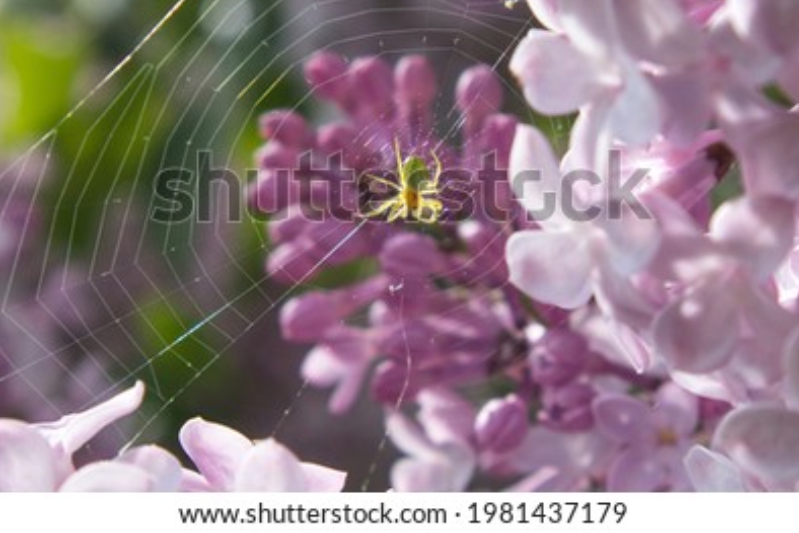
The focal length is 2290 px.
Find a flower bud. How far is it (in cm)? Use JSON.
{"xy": [311, 315], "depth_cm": 23.0}
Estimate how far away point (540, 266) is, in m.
0.181
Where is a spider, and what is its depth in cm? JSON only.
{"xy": [410, 191], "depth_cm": 22.6}
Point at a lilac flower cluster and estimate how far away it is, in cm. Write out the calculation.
Pixel: (457, 284)
Endpoints: (307, 65), (619, 483)
Apparent size = sqrt((619 - 307)**2 + (483 - 65)**2) = 522 px
Physical size ~ 5.1 cm
Distance = focal length * physical size / apparent size = 2290 * 5.1 / 522 = 22.4 cm
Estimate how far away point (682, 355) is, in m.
0.173
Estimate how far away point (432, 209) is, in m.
0.224
